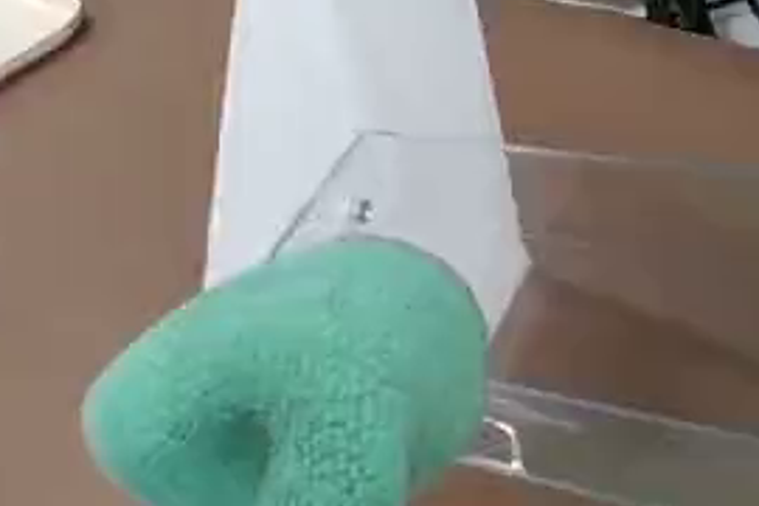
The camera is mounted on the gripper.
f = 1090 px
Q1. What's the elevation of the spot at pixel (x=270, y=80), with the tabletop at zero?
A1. approximately 164 mm

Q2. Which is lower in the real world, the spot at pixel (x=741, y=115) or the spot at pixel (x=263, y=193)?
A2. the spot at pixel (x=741, y=115)

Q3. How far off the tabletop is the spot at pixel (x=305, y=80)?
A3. approximately 156 mm

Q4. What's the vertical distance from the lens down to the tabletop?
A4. approximately 295 mm

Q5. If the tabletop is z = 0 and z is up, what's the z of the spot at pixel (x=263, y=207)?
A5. approximately 139 mm

